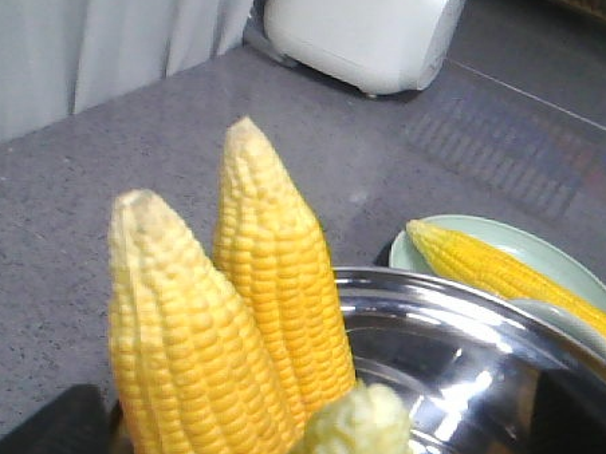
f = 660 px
**Question:** does the gripper's pointing line pass within 0.036 metres of the corn @ (209, 421)
(A) No
(B) Yes
**Answer:** A

**Question:** How far does the hand have to reach forward to get level with the corn @ (209, 421), in metres? No need to be exact.
**Answer:** 0.05 metres

